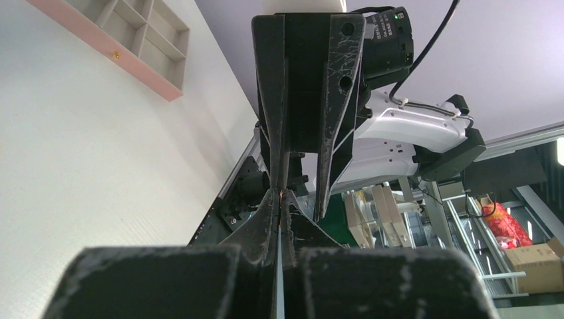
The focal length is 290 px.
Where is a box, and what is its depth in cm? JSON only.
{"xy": [535, 259], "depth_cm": 326.6}
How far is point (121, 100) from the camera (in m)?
0.391
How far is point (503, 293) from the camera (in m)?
3.562
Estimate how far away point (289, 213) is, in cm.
10.5
